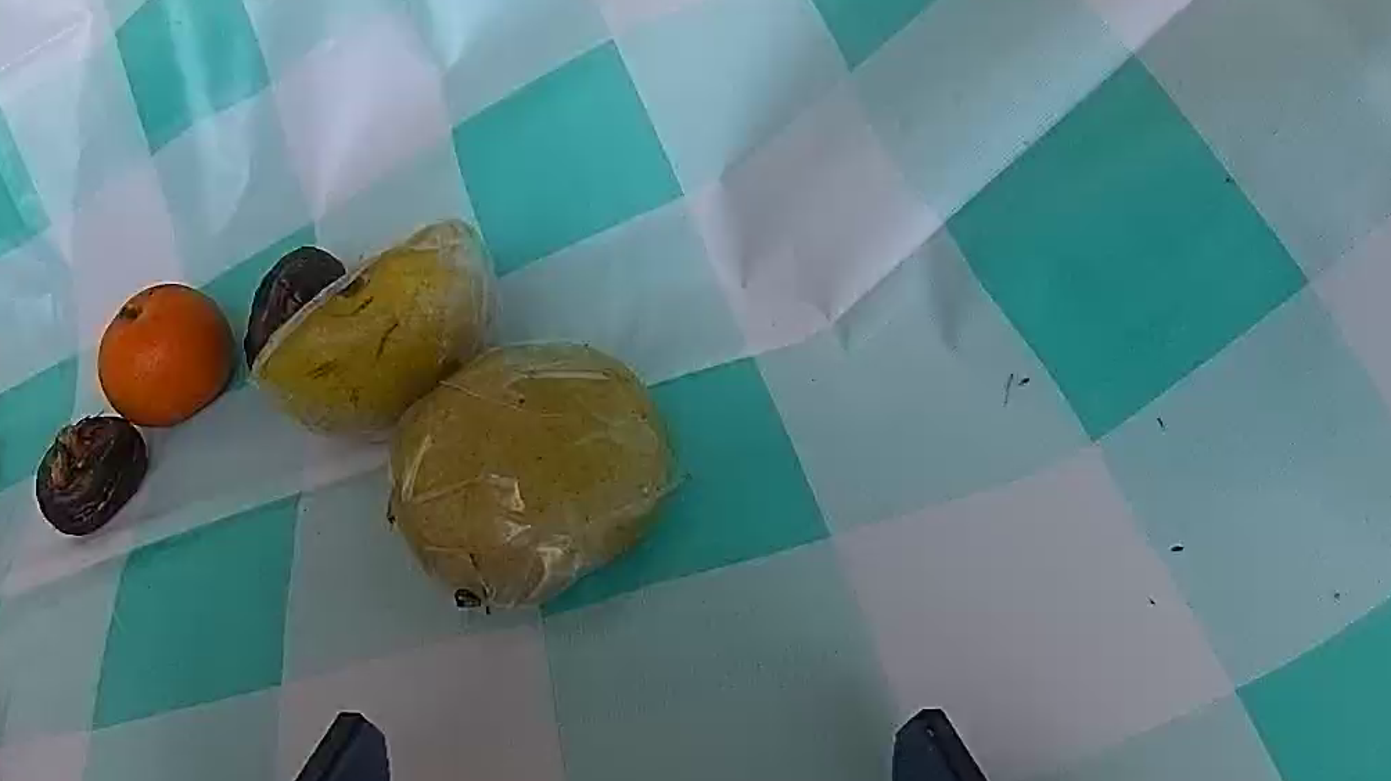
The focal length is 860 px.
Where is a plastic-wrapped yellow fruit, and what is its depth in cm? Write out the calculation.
Pixel: (532, 464)
Edges: (409, 546), (647, 391)
Size in pixels = sqrt((647 - 409)^2 + (546 - 391)^2) = 284 px
Physical size: about 5.6 cm
Distance = focal length * physical size / size in pixels = 860 * 5.6 / 284 = 17.0 cm
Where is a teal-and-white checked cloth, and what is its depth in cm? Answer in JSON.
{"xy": [1139, 171], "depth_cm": 12.9}
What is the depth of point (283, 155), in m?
0.256
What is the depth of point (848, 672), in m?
0.139
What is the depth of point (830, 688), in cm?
13.8
